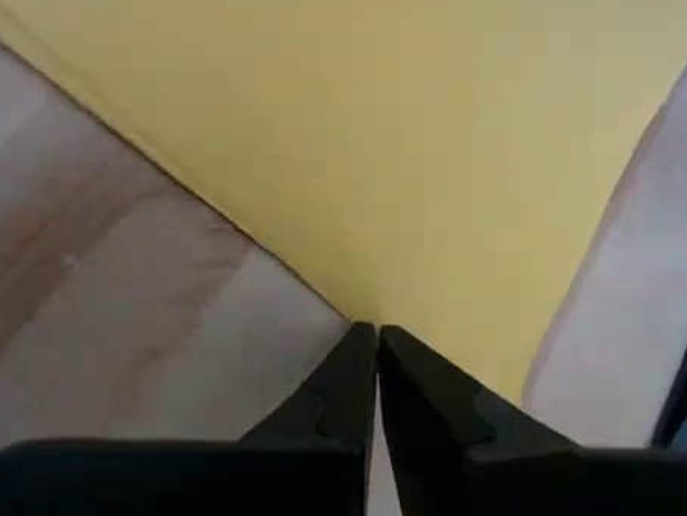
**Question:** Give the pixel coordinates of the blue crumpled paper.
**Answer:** No blue crumpled paper in view, so I can't say.

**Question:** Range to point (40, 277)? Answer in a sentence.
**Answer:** It's about 85 millimetres away.

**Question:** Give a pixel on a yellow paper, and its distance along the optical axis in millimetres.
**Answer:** (403, 151), 123 millimetres

